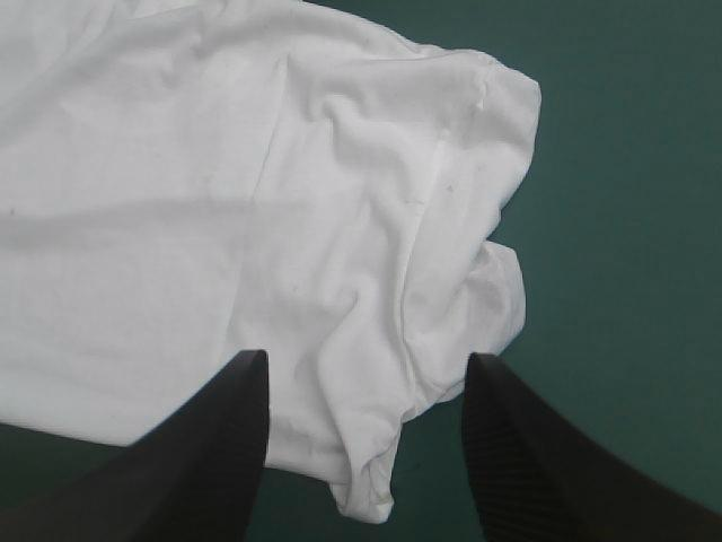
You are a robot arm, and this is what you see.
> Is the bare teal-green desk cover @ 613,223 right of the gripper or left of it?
right
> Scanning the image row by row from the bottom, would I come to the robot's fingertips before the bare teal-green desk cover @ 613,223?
yes
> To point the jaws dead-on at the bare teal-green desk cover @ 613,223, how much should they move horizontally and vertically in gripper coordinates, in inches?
right 6.1 in, down 1.5 in
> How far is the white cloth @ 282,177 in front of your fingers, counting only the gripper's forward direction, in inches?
10.5 in
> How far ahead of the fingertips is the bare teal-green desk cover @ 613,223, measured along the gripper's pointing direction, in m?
0.227 m
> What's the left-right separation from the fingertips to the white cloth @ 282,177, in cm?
left 5.5 cm
